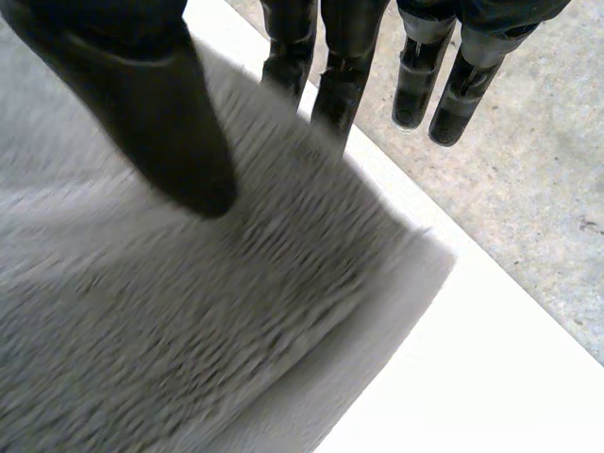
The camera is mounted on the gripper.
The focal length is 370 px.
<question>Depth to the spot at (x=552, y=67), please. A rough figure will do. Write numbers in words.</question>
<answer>four hundred thirty-six millimetres</answer>
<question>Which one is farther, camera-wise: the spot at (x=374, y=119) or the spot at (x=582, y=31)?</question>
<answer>the spot at (x=374, y=119)</answer>
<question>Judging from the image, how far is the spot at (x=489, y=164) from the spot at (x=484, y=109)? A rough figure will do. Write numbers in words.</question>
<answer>seventy-one millimetres</answer>
